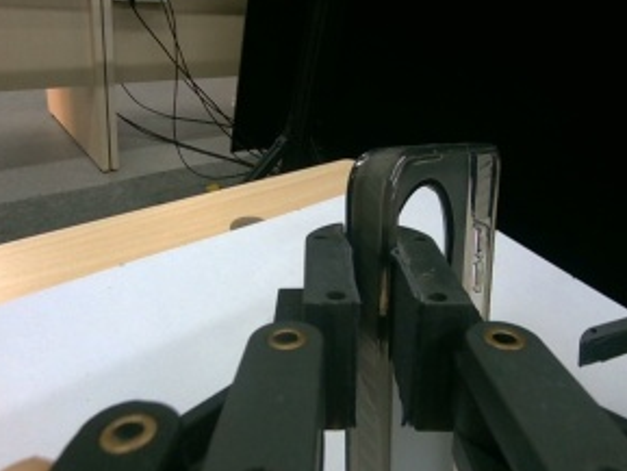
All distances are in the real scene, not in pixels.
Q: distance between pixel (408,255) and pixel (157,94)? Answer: ~2.436 m
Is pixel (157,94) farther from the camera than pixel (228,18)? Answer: yep
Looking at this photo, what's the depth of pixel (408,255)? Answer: ~0.095 m
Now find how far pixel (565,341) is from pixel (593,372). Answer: ~0.035 m
